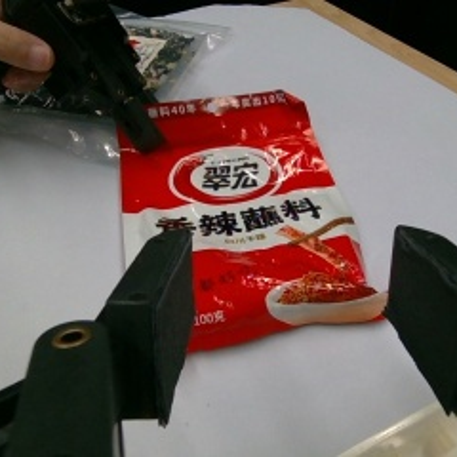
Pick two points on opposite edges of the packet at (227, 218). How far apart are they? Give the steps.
Real size ≈ 15.4 cm
Endpoints: (123, 237), (341, 198)
Size in the image = √((341 - 123)² + (237 - 198)²) = 221 px
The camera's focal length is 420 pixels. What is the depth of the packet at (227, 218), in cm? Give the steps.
Depth = focal length · real size / size in the image = 420 · 15.4 / 221 = 29.3 cm
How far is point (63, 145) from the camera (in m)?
0.338
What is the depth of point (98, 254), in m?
0.268
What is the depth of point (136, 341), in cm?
7.0
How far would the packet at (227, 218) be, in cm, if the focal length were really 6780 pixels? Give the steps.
Depth = focal length · real size / size in the image = 6780 · 15.4 / 221 = 472.5 cm
